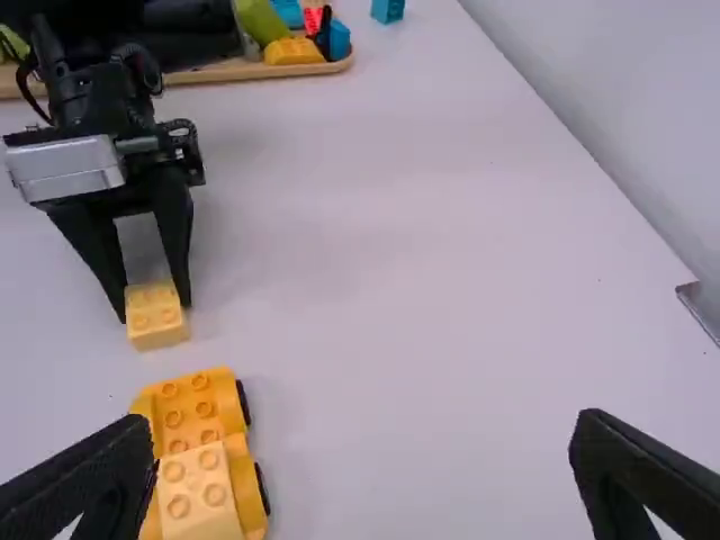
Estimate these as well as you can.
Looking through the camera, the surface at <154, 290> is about 279mm away.
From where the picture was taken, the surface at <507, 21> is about 559mm away.
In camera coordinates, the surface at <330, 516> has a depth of 234mm.
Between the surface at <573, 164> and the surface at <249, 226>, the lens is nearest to the surface at <249, 226>.
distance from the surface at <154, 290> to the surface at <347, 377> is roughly 134mm
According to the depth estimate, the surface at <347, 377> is 280mm from the camera.
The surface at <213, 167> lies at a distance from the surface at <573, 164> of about 338mm.
